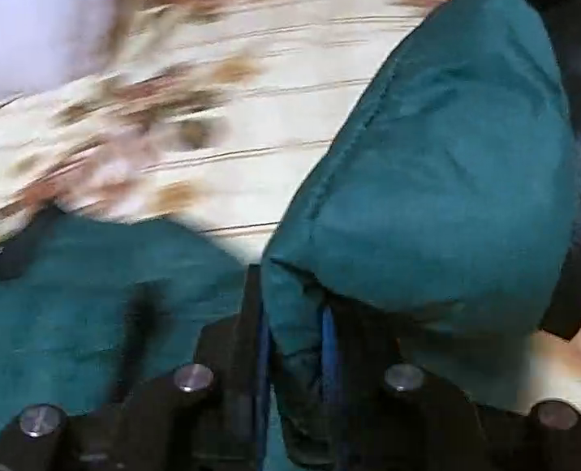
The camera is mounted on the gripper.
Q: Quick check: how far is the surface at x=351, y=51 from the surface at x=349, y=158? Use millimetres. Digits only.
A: 475
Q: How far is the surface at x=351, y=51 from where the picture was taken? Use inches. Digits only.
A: 21.1
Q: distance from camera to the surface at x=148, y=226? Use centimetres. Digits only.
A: 35.1
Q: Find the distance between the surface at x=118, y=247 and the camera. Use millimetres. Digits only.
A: 345
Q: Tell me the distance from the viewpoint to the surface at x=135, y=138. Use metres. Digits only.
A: 0.501
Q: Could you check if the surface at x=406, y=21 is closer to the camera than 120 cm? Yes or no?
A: yes
